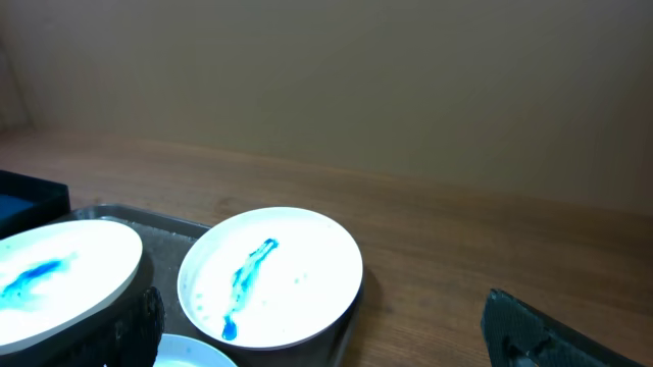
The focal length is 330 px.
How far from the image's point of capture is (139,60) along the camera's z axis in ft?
2.242

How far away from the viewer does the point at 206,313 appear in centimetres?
30.3

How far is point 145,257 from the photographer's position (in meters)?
0.384

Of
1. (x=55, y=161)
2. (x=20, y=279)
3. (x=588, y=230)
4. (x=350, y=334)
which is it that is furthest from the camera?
(x=55, y=161)

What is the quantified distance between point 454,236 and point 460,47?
283mm

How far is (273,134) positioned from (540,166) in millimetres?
473

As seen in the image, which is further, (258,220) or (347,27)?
(347,27)

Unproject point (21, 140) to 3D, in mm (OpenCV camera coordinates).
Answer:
(-676, -94, 735)

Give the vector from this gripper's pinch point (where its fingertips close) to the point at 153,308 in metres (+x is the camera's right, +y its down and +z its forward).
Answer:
(-0.046, 0.000, -0.005)

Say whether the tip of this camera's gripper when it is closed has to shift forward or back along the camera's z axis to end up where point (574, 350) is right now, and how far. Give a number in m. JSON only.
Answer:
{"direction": "back", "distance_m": 0.033}

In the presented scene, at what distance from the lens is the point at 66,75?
2.503ft

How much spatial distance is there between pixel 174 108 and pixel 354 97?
394 millimetres

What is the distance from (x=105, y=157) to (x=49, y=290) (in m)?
0.402

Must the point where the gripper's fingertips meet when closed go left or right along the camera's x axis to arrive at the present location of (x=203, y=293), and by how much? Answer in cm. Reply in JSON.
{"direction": "left", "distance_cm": 11.7}

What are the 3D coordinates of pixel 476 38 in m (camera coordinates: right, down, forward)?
(0.227, -0.213, 0.486)

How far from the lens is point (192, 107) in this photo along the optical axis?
0.692m

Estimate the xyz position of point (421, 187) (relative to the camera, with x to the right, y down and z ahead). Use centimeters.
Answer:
(17.1, 0.8, 57.7)

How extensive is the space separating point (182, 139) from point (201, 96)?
0.120 m

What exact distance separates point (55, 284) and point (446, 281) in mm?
411

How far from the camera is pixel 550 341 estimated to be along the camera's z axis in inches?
2.67

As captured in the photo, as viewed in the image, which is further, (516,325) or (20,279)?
(20,279)

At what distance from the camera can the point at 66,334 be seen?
6.4 cm

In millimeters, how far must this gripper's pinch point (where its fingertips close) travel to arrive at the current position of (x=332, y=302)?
223

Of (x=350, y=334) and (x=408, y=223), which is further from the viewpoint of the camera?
(x=408, y=223)

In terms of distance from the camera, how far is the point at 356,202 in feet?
1.722

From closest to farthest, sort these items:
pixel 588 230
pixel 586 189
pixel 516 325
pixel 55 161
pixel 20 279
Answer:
1. pixel 516 325
2. pixel 20 279
3. pixel 588 230
4. pixel 586 189
5. pixel 55 161

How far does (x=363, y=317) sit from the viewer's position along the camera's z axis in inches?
12.50
